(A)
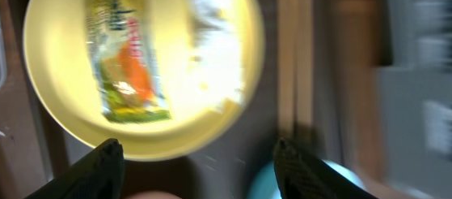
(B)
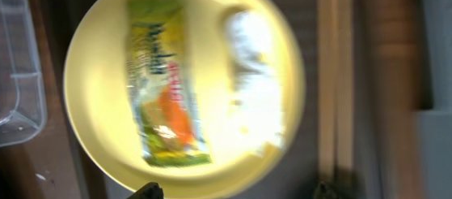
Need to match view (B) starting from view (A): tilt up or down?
up
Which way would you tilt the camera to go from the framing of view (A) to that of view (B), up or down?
up
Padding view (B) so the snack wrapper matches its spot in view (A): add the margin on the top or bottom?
bottom
